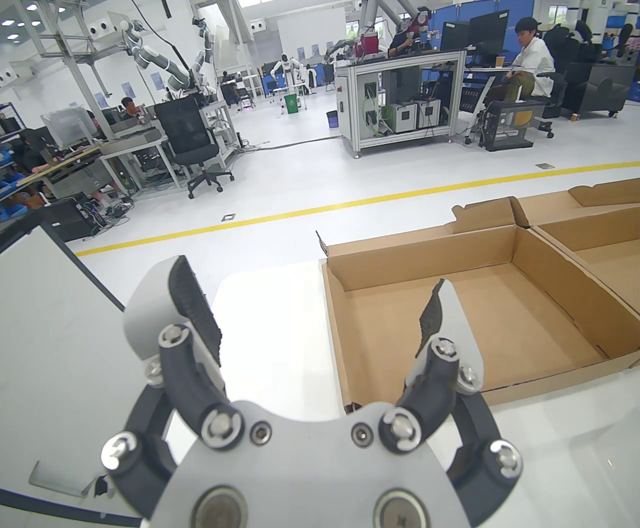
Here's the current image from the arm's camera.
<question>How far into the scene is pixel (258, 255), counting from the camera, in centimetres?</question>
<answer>Measured from the camera, pixel (258, 255) is 181.7 centimetres away.</answer>
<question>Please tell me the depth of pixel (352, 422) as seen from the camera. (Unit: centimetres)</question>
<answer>Seen from the camera, pixel (352, 422) lies at a depth of 6.2 centimetres.</answer>
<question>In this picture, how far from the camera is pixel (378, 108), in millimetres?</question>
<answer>In camera coordinates, pixel (378, 108) has a depth of 2691 millimetres.</answer>
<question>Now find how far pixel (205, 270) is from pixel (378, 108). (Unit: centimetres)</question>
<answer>The 3D distance between pixel (378, 108) and pixel (205, 270) comes to 259.4 centimetres.</answer>
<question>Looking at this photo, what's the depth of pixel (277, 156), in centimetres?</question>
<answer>Looking through the camera, pixel (277, 156) is about 343.4 centimetres away.</answer>
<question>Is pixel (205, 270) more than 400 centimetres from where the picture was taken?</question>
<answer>no</answer>
